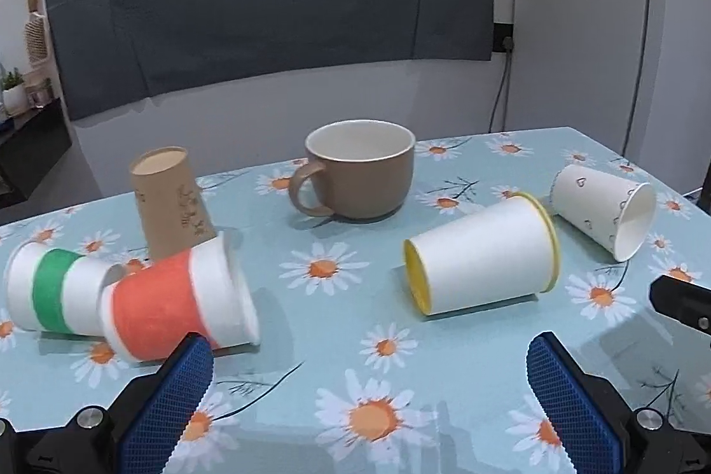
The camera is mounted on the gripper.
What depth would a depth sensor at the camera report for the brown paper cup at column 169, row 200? Roughly 28.1 cm.
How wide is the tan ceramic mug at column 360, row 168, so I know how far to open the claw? About 9.5 cm across.
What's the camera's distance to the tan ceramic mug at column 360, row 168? Looks like 31.4 cm.
